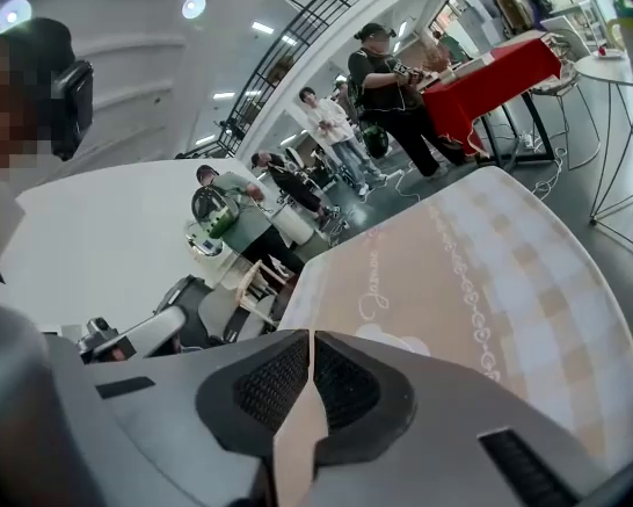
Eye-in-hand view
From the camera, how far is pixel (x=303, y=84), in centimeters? 297.8
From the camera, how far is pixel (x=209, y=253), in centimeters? 209.3
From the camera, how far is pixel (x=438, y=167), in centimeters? 146.6
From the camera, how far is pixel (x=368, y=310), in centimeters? 30.6
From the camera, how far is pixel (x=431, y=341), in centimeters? 19.1
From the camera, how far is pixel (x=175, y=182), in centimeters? 207.7
